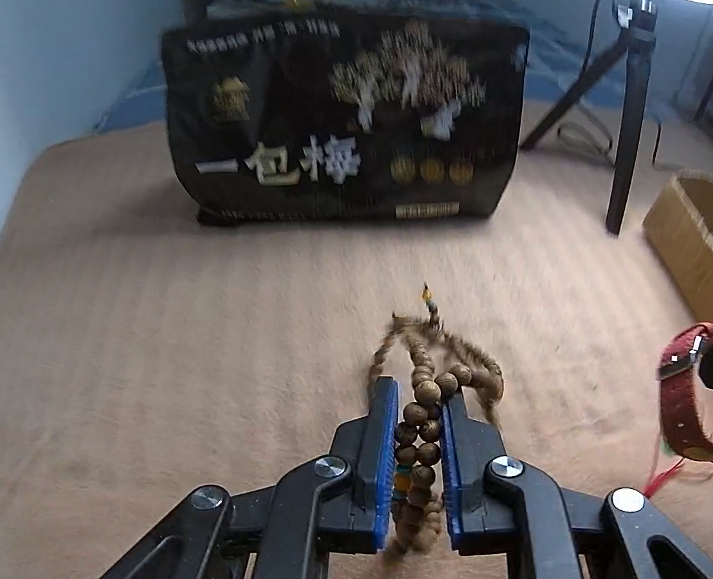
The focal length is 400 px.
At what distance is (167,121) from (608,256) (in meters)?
0.340

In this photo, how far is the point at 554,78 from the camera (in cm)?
54.0

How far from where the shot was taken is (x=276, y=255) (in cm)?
26.6

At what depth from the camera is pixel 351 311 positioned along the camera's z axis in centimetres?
23.7

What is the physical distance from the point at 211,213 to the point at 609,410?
30.6cm

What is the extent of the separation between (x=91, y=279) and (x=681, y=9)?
2.244 metres

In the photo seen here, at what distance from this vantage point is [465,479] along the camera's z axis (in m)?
0.074

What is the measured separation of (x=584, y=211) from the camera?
301mm

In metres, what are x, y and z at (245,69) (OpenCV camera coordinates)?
(-0.072, -0.133, 0.211)

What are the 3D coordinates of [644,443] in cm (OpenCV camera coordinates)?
(16.4, 9.2, 17.3)

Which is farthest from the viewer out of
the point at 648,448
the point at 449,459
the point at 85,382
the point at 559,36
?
the point at 559,36

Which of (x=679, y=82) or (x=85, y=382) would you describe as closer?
(x=85, y=382)

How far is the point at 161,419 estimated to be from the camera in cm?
19.3

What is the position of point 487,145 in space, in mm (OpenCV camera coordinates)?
(84, -96, 241)

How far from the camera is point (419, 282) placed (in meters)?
0.250

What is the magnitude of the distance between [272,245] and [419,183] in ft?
0.359

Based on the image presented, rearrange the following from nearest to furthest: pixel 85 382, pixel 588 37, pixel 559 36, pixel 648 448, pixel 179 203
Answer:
1. pixel 648 448
2. pixel 85 382
3. pixel 179 203
4. pixel 559 36
5. pixel 588 37

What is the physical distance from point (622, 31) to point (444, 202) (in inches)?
8.29

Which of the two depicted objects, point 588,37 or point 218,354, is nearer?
point 218,354

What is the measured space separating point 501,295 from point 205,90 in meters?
0.233

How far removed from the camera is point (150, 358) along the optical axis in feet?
0.707

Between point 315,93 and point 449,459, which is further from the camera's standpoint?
point 315,93

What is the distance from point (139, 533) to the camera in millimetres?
152
